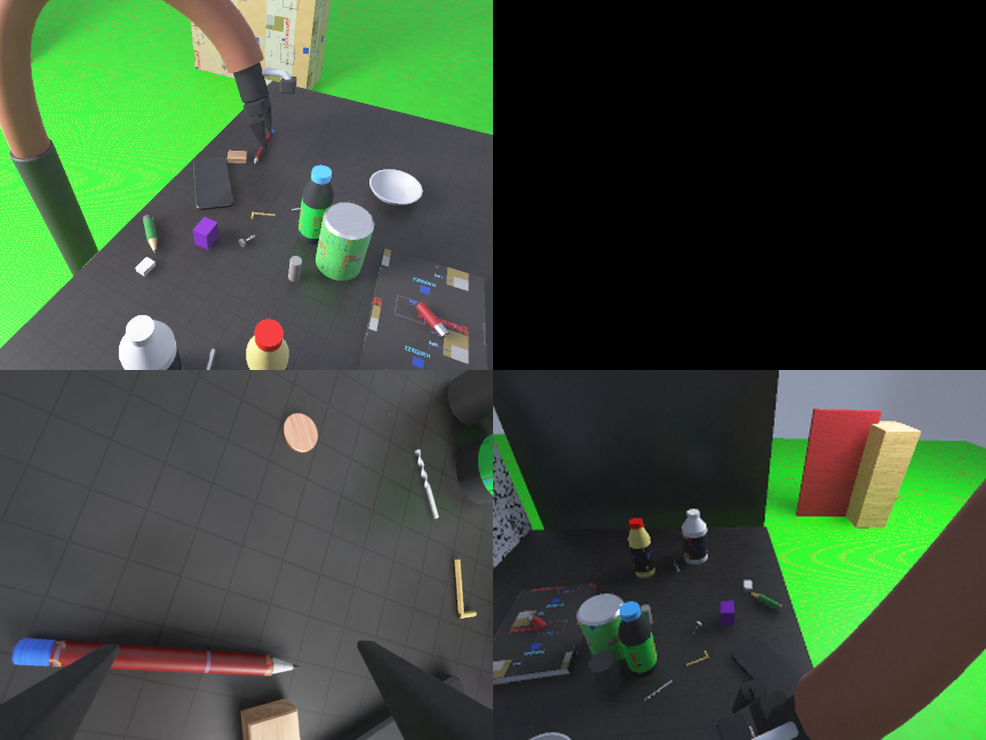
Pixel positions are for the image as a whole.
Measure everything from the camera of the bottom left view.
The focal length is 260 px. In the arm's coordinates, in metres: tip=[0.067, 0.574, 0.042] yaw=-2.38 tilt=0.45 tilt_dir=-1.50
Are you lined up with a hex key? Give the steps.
Hex key: pixel (459, 592)
Spot straight below the gripper: (220, 627)
Gap right in the image ~ 0.179 m
Gap up in the image ~ 0.013 m
Image right, in the arm's axes = (cos(yaw), sin(yaw)) = (cos(-2.38), sin(-2.38)) = (-0.724, -0.690)
Image up, in the arm's axes = (-sin(yaw), cos(yaw)) = (0.690, -0.724)
Move = gap right * image right + gap up * image up = 0.179 * (-0.724, -0.690) + 0.013 * (0.690, -0.724) = (-0.121, -0.133) m
New position = tip + move = (0.067, 0.574) + (-0.121, -0.133) = (-0.054, 0.441) m
Length of the move = sqrt((-0.121)**2 + (-0.133)**2) = 0.180 m
Lined up (within 0.02 m)? 0.180 >= 0.02, so no
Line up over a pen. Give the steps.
Pen: pixel (149, 659)
Spot straight below the gripper: (220, 627)
Gap right in the image ~ -0.036 m
Gap up in the image ~ -0.009 m
Image right, in the arm's axes = (cos(yaw), sin(yaw)) = (cos(-2.38), sin(-2.38)) = (-0.724, -0.690)
Image up, in the arm's axes = (-sin(yaw), cos(yaw)) = (0.690, -0.724)
Move = gap right * image right + gap up * image up = -0.036 * (-0.724, -0.690) + (-0.009) * (0.690, -0.724) = (0.020, 0.031) m
New position = tip + move = (0.067, 0.574) + (0.020, 0.031) = (0.087, 0.605) m
Length of the move = sqrt(0.020**2 + 0.031**2) = 0.037 m
Already lined up (within 0.02 m)? 0.037 >= 0.02, so no
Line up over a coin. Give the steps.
Coin: pixel (299, 432)
Spot straight below the gripper: (220, 627)
Gap right in the image ~ 0.049 m
Gap up in the image ~ 0.114 m
Image right, in the arm's axes = (cos(yaw), sin(yaw)) = (cos(-2.38), sin(-2.38)) = (-0.724, -0.690)
Image up, in the arm's axes = (-sin(yaw), cos(yaw)) = (0.690, -0.724)
Move = gap right * image right + gap up * image up = 0.049 * (-0.724, -0.690) + 0.114 * (0.690, -0.724) = (0.043, -0.116) m
New position = tip + move = (0.067, 0.574) + (0.043, -0.116) = (0.110, 0.458) m
Length of the move = sqrt(0.043**2 + (-0.116)**2) = 0.124 m
Already lined up (within 0.02 m)? 0.124 >= 0.02, so no
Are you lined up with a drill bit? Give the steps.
Drill bit: pixel (427, 486)
Spot straight below the gripper: (220, 627)
Gap right in the image ~ 0.153 m
Gap up in the image ~ 0.089 m
Image right, in the arm's axes = (cos(yaw), sin(yaw)) = (cos(-2.38), sin(-2.38)) = (-0.724, -0.690)
Image up, in the arm's axes = (-sin(yaw), cos(yaw)) = (0.690, -0.724)
Move = gap right * image right + gap up * image up = 0.153 * (-0.724, -0.690) + 0.089 * (0.690, -0.724) = (-0.049, -0.170) m
New position = tip + move = (0.067, 0.574) + (-0.049, -0.170) = (0.018, 0.404) m
Length of the move = sqrt((-0.049)**2 + (-0.170)**2) = 0.177 m
Lined up (within 0.02 m)? 0.177 >= 0.02, so no
